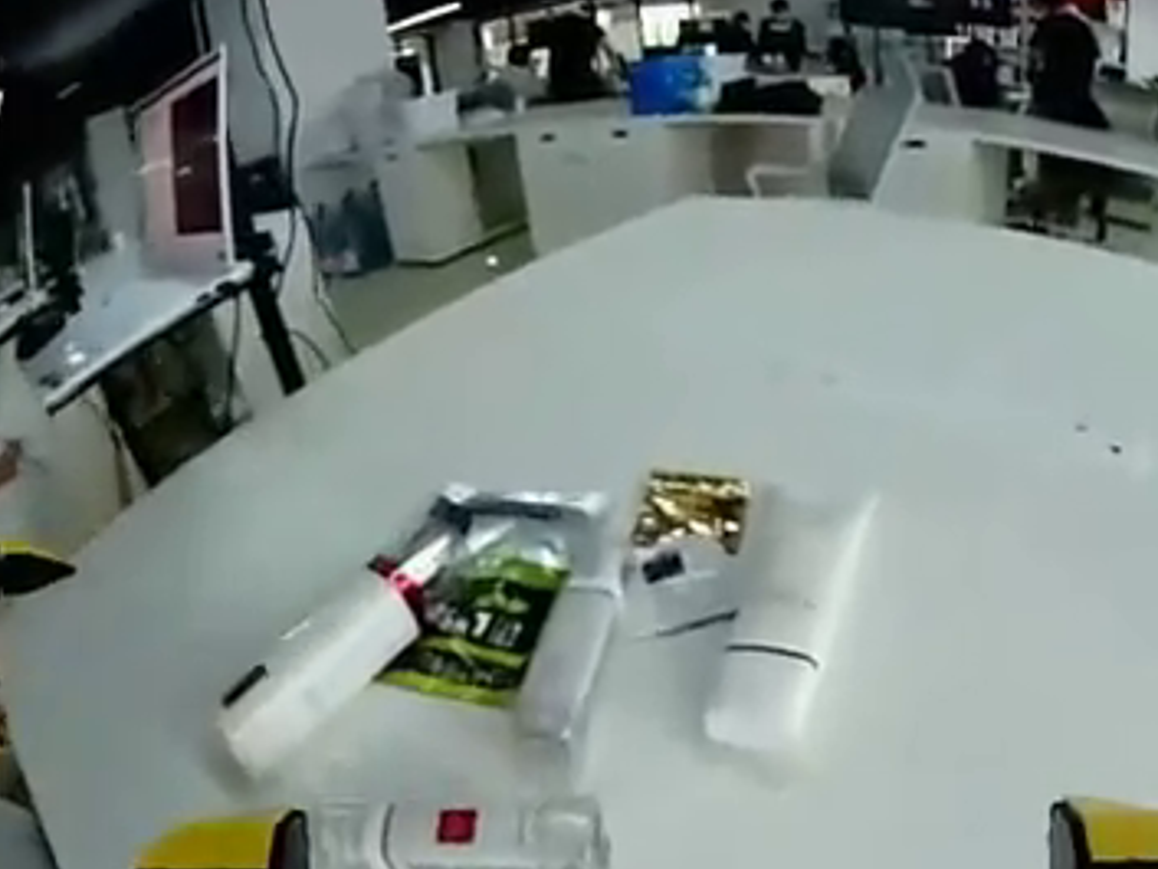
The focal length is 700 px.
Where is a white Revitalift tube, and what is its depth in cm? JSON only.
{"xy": [805, 542], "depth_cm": 36.0}
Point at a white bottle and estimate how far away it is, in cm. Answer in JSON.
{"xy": [513, 844], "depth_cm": 22.3}
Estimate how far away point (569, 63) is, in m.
4.14
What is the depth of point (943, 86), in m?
3.17
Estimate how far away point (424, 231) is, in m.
3.42
